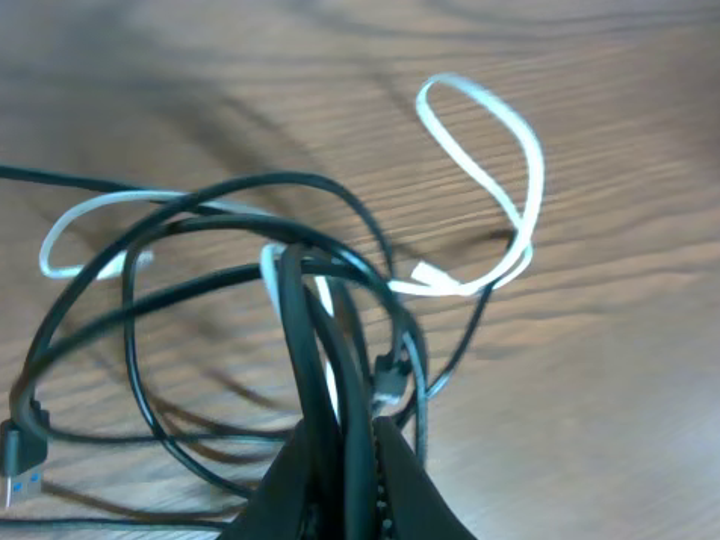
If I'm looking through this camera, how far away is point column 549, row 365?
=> About 12.5in from the camera.
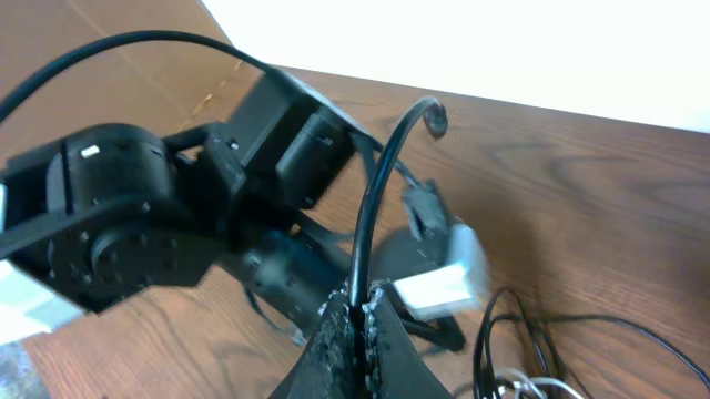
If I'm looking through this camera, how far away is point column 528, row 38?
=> About 19.1in from the camera.
